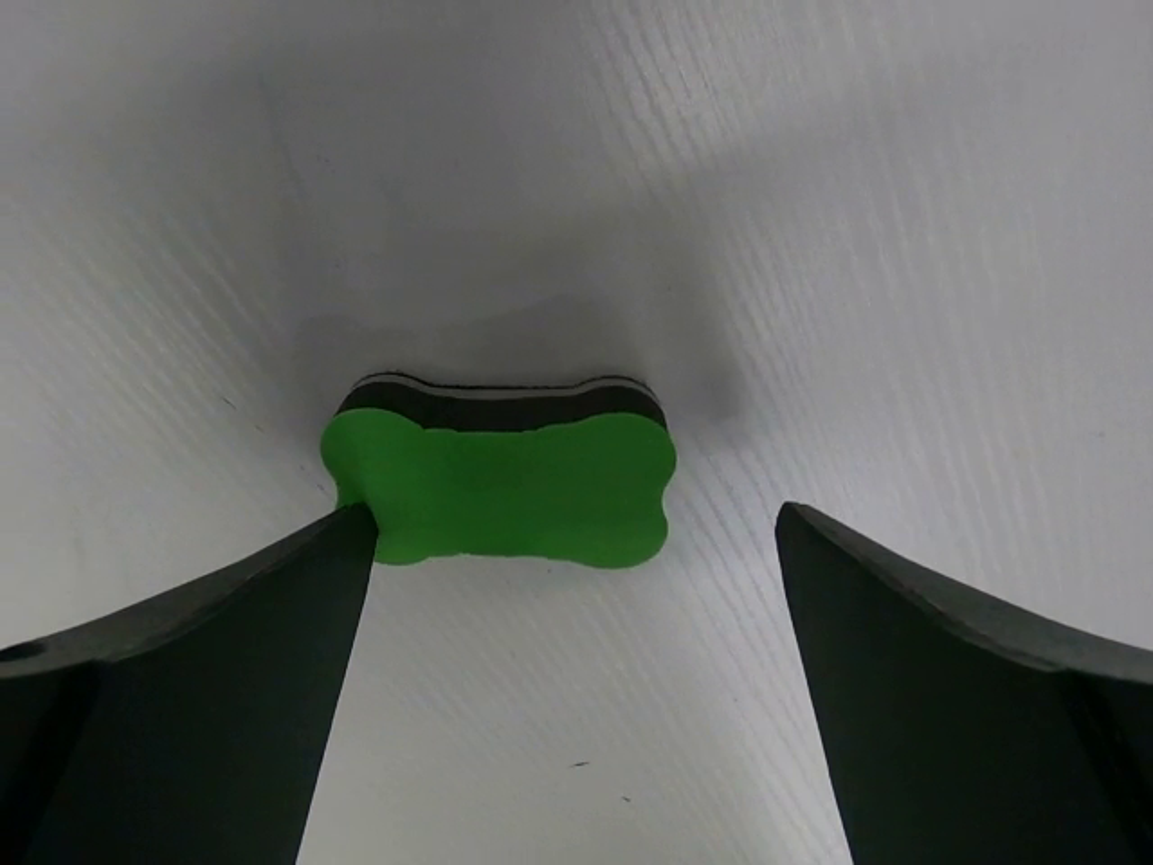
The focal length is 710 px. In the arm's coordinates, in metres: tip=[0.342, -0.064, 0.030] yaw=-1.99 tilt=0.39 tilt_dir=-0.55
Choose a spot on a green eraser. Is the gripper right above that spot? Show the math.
Green eraser: at (553, 473)
Spot straight below the gripper: (571, 512)
Offset right in the image ~ -0.003 m
Offset up in the image ~ 0.010 m
Image right, in the arm's axes = (cos(yaw), sin(yaw)) = (cos(-1.99), sin(-1.99)) = (-0.407, -0.913)
Image up, in the arm's axes = (-sin(yaw), cos(yaw)) = (0.913, -0.407)
Move = offset right * image right + offset up * image up = -0.003 * (-0.407, -0.913) + 0.010 * (0.913, -0.407) = (0.010, -0.001) m
Goal = tip + move = (0.342, -0.064) + (0.010, -0.001) = (0.352, -0.065) m
Distance to move = sqrt(0.010**2 + (-0.001)**2) = 0.010 m
Lined up (within 0.02 m)? 0.010 < 0.02, so yes
